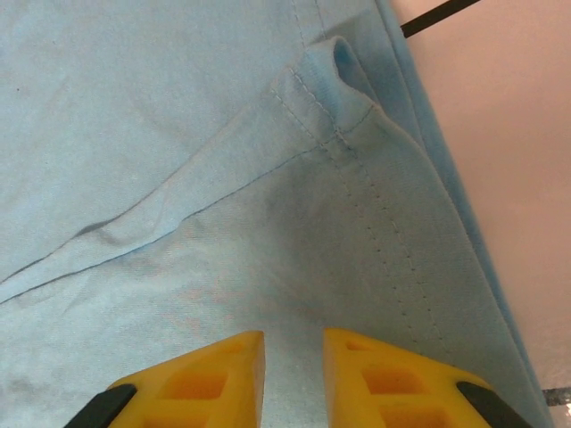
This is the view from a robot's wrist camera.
Q: Any idea how far the point at (517,344) is from the point at (446,311)? (in millimetres)
A: 18
Q: Not the pixel distance, the real one: how far is the point at (487,295) from the point at (78,137)? (in millimetres)
A: 157
Q: From the camera, how far is the point at (536,332)? (in millimetres)
A: 85
Q: how far is it the point at (62,148) to the point at (536,332)
(in millimetres)
A: 179
